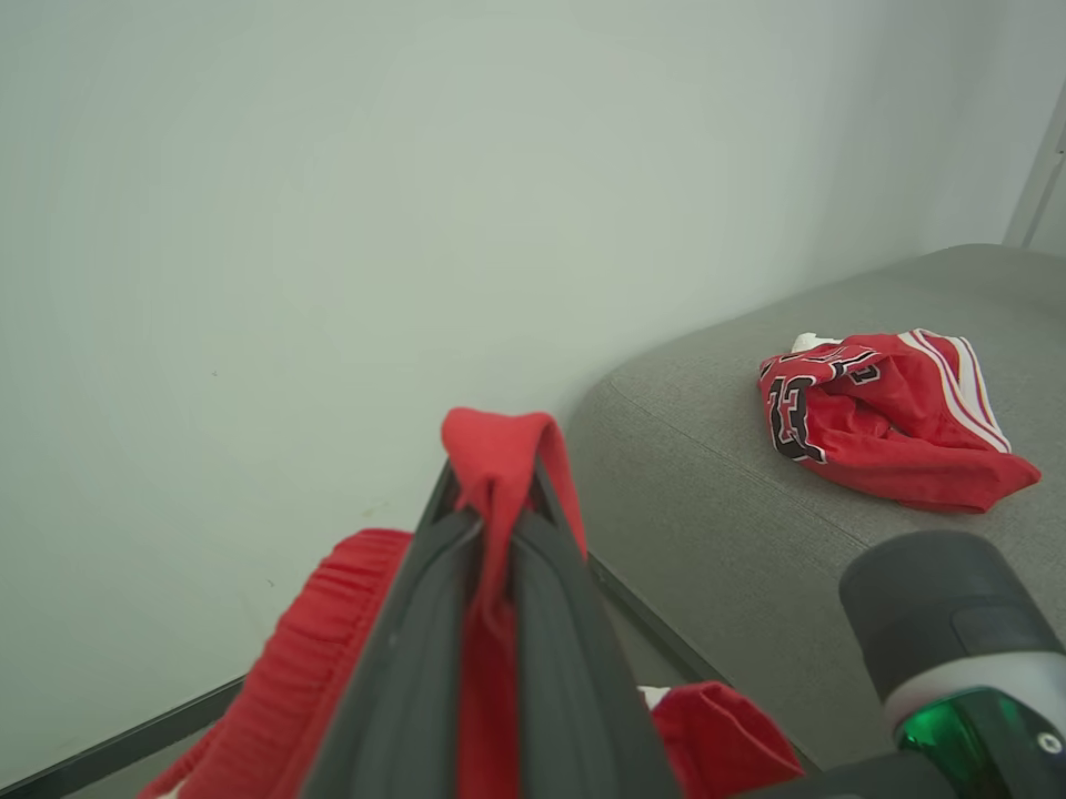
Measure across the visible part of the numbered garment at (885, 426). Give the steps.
Real size ≈ 18.3 cm
Edge pixels: (772, 437), (993, 417)
Apparent size = √((993 − 772)² + (437 − 417)²) = 222 px
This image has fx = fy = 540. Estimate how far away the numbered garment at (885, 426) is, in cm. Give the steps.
Distance = focal length × real size ÷ apparent size = 540 × 18.3 ÷ 222 = 44.5 cm
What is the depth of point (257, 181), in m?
0.40
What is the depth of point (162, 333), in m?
0.42
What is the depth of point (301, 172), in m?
0.42
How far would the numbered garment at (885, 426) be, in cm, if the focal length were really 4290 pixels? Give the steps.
Distance = focal length × real size ÷ apparent size = 4290 × 18.3 ÷ 222 = 353.6 cm
